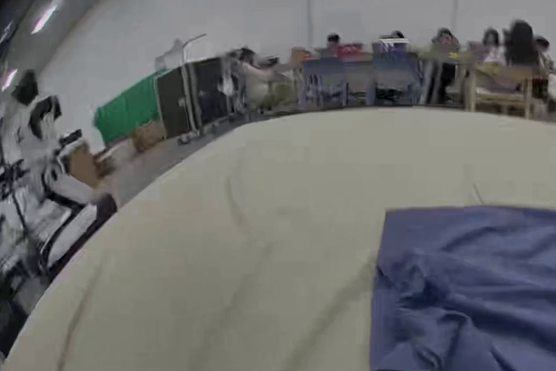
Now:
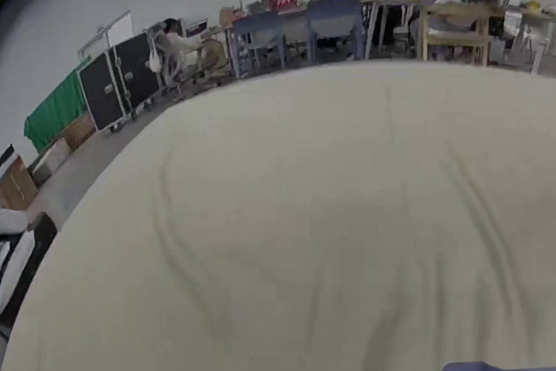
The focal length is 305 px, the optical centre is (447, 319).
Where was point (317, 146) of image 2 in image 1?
[364, 156]
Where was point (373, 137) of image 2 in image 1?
[407, 153]
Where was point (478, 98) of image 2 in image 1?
[499, 136]
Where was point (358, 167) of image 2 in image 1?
[391, 169]
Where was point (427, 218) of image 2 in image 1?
[435, 198]
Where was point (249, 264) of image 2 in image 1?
[301, 212]
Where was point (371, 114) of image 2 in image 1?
[409, 140]
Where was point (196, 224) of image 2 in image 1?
[265, 192]
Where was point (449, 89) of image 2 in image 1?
[477, 128]
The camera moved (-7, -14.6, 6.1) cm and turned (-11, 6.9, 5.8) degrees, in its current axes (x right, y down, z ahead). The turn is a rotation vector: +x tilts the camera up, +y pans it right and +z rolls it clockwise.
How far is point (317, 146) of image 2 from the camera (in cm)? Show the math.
Same point in image 1: (364, 156)
Lens distortion: too large to triangulate
Estimated depth ≈ 40.9 cm
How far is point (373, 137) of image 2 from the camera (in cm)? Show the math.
Same point in image 1: (407, 153)
Lens distortion: too large to triangulate
Estimated depth ≈ 43.2 cm
